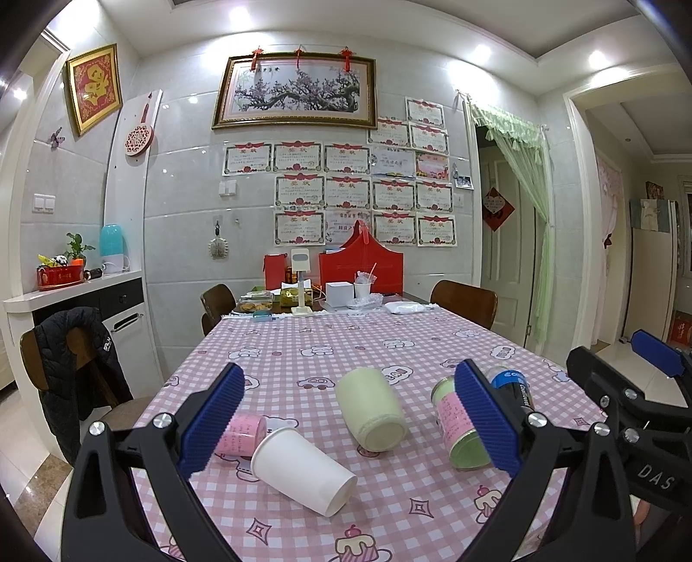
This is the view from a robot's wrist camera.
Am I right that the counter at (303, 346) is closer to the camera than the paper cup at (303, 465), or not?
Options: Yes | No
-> No
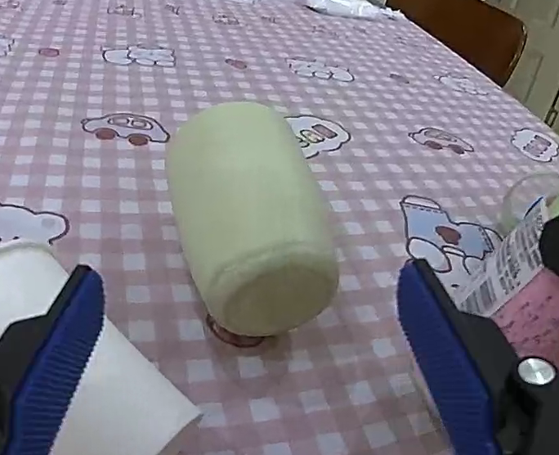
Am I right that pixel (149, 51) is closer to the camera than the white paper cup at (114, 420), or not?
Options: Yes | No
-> No
